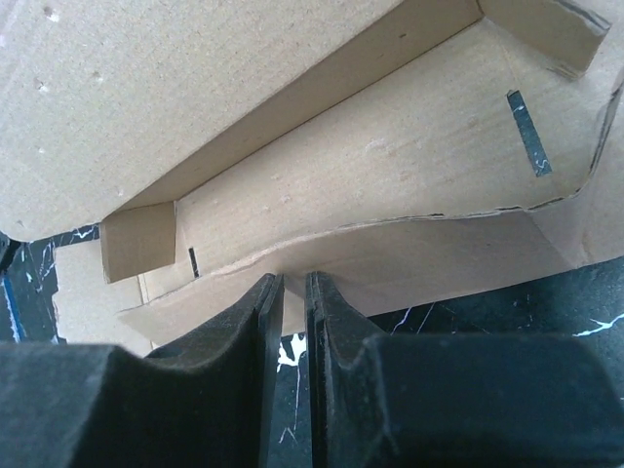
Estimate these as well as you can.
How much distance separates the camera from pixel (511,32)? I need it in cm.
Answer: 11.9 centimeters.
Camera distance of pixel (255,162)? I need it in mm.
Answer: 182 millimeters.
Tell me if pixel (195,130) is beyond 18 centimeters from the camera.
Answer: No.
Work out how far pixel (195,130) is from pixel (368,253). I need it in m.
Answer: 0.077 meters.
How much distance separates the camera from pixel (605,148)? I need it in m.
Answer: 0.109 meters.
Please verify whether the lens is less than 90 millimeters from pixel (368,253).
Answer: No.
